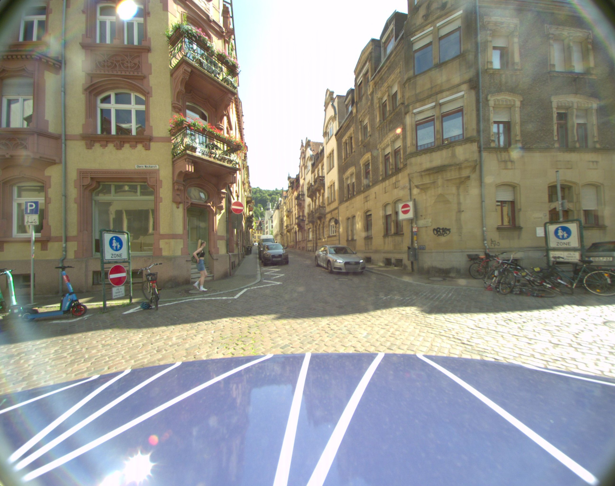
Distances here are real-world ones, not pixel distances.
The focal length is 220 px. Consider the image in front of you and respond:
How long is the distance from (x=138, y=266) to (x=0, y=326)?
10.6ft

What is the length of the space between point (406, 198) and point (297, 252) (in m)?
22.9

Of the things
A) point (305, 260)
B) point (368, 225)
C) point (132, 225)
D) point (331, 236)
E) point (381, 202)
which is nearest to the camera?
point (132, 225)

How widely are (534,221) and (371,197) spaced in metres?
7.89

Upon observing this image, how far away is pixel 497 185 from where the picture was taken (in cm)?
917

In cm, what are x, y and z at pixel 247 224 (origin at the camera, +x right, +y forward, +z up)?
(-850, 2981, 290)

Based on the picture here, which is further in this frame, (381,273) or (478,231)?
(381,273)

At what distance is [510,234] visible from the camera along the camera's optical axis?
9.19 meters

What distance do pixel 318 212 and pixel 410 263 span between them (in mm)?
16100

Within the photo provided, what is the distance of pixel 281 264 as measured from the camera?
1630cm

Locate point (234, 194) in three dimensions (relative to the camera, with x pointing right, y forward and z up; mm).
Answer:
(-5090, 14721, 3483)

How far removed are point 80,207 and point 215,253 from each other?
15.9 feet

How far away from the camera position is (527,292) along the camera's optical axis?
6432 mm

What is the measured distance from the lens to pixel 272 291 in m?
8.05

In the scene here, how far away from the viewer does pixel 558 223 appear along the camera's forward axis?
10168mm

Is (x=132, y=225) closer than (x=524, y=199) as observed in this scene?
No

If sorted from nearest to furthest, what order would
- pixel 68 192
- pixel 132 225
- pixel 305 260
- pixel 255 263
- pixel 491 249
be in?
pixel 68 192
pixel 491 249
pixel 132 225
pixel 255 263
pixel 305 260

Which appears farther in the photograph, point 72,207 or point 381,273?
point 381,273

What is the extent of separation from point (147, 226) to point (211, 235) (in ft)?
19.1

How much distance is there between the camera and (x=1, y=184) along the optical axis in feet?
25.1

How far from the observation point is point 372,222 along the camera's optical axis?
1448cm

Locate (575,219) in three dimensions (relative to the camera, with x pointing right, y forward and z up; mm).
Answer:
(11827, 9572, 1131)

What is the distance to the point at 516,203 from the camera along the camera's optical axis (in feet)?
30.8
